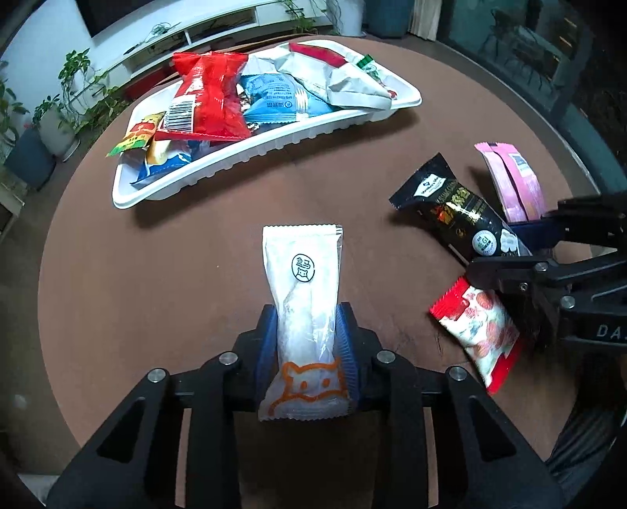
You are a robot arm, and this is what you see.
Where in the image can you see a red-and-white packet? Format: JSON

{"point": [482, 333]}

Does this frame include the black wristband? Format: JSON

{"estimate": false}

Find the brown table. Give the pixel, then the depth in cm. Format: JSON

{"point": [157, 274], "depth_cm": 14.7}

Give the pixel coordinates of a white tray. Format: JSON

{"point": [266, 140]}

